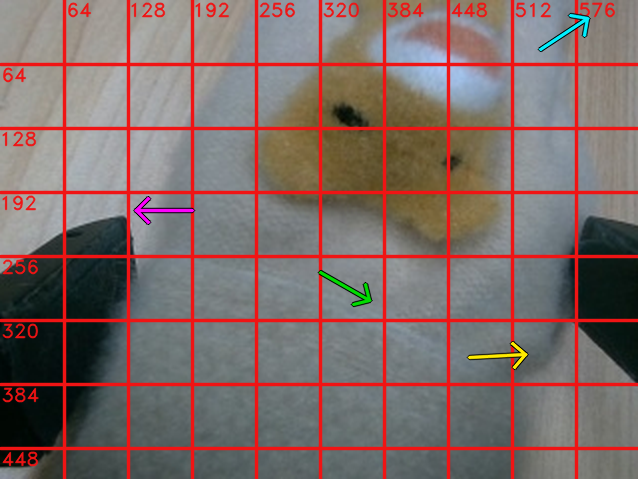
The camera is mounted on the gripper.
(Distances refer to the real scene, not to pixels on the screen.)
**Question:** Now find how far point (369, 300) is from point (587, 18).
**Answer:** 158 millimetres.

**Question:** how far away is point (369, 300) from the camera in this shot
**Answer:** 61 millimetres.

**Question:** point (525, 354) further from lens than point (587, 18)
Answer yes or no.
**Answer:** No.

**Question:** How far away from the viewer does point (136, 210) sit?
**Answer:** 116 millimetres.

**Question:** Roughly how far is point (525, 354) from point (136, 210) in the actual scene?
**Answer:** 98 millimetres.

